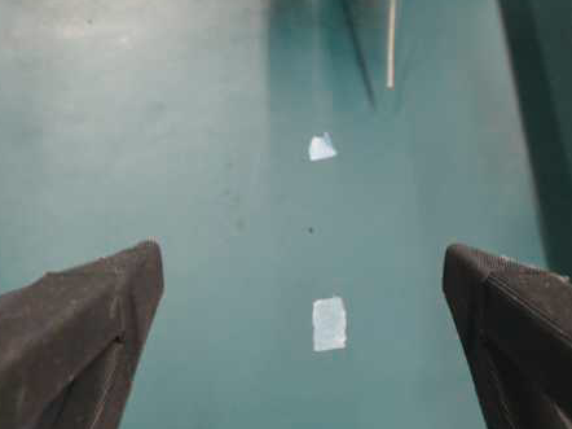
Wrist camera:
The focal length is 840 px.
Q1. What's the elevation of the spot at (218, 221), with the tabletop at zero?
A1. approx. 0.0 centimetres

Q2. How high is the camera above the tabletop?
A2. approx. 22.9 centimetres

